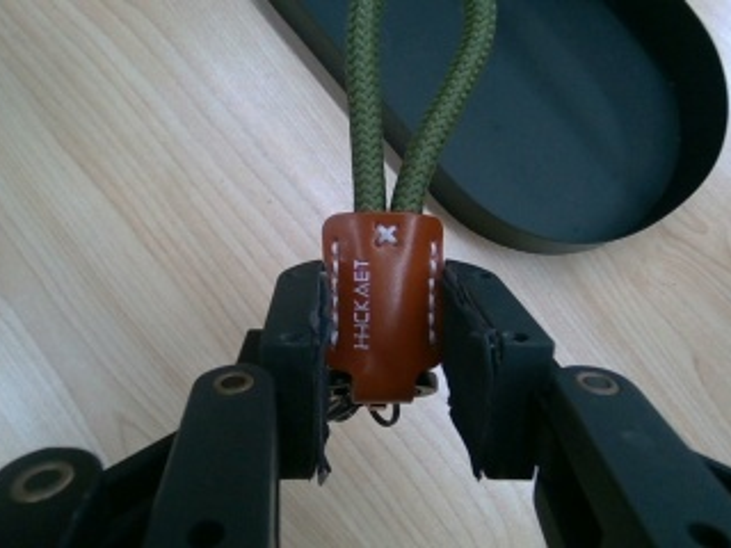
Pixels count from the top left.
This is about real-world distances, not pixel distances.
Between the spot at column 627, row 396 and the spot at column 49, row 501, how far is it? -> Best guess: 0.072 m.
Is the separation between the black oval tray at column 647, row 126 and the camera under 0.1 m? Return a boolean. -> false
